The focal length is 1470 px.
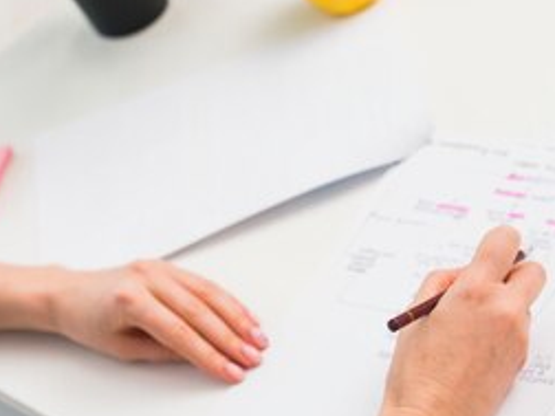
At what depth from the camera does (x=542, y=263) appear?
109cm

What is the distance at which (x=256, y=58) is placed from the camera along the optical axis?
4.76ft

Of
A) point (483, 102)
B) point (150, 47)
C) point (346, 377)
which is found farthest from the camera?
point (150, 47)

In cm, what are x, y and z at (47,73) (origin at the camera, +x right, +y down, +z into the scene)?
(-25, -14, 156)

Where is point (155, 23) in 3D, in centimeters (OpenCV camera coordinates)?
(-13, -20, 156)

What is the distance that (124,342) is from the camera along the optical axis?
1.16 m

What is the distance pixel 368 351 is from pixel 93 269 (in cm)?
29

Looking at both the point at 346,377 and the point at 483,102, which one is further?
the point at 483,102

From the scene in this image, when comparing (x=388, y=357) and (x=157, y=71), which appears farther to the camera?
(x=157, y=71)

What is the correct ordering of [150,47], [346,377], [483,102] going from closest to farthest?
1. [346,377]
2. [483,102]
3. [150,47]

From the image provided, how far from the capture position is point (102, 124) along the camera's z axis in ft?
4.74

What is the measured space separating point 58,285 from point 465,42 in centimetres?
44

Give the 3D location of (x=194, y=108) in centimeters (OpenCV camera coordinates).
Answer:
(-8, -10, 141)

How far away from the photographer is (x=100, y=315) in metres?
1.16

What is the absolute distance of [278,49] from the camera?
145cm

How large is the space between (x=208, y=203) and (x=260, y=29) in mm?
264

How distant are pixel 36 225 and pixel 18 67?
295 mm

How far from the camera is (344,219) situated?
123 centimetres

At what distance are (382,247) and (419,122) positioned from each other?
137mm

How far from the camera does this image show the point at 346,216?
123 cm

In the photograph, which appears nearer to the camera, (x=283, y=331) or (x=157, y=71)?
(x=283, y=331)

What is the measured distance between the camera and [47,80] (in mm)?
1552

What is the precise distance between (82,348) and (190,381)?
12 cm
